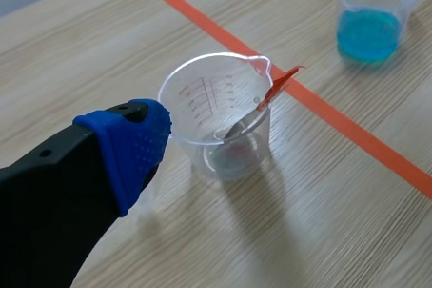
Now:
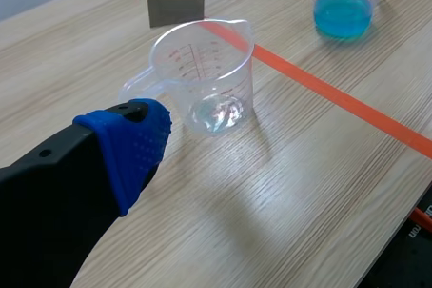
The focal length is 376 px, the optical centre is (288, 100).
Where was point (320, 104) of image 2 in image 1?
[341, 144]
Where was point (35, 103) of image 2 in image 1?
[34, 125]
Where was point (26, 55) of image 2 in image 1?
[24, 64]
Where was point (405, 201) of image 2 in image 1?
[431, 273]
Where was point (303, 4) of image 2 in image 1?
[323, 15]
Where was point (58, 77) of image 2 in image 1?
[59, 94]
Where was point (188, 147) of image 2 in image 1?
[198, 190]
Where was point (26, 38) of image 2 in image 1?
[24, 42]
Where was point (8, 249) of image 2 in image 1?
on the gripper
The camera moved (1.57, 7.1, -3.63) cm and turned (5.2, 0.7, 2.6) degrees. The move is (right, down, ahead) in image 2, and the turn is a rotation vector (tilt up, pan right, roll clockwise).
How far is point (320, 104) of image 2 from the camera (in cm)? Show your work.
Match in image 1: (341, 144)
Lens distortion: small
Corrected for the turn = (341, 144) rotated by (-5.2, -0.7, -2.6) degrees = (340, 177)
Shift in y = 177 - 104 = 73 px
Pixels from centre = 177 - 100 = 77 px
Depth = (focal length * move down - pixels from centre * move ahead) / shift = (376 * 7.1 - 77 * (-3.63)) / 73 = (2669.6 - (-279.51)) / 73 = 2949.11 / 73 = 40.4 cm
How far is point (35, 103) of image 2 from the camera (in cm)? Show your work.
Match in image 1: (34, 125)
Lens distortion: small
Corrected for the turn = (34, 125) rotated by (-5.2, -0.7, -2.6) degrees = (26, 172)
Shift in y = 172 - 103 = 69 px
Pixels from centre = 172 - 100 = 72 px
Depth = (focal length * move down - pixels from centre * move ahead) / shift = (376 * 7.1 - 72 * (-3.63)) / 69 = (2669.6 - (-261.36)) / 69 = 2930.96 / 69 = 42.5 cm
